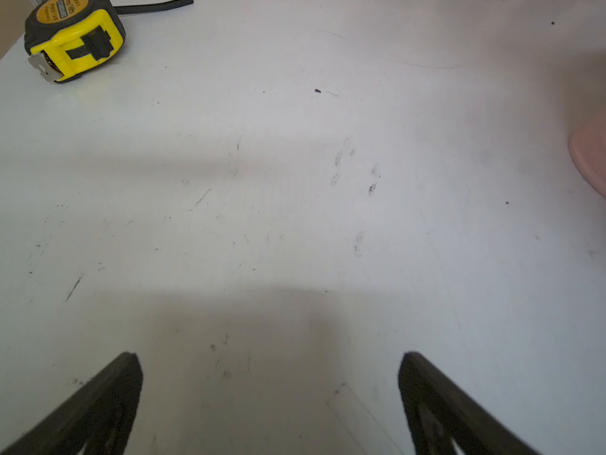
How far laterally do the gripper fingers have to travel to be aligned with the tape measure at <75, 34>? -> Approximately 14.9 centimetres to the left.
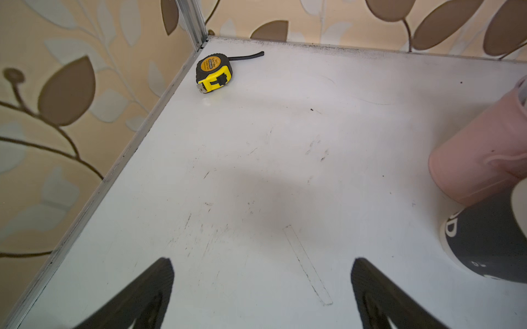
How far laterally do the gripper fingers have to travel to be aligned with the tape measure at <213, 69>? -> Approximately 9.3 centimetres to the left.
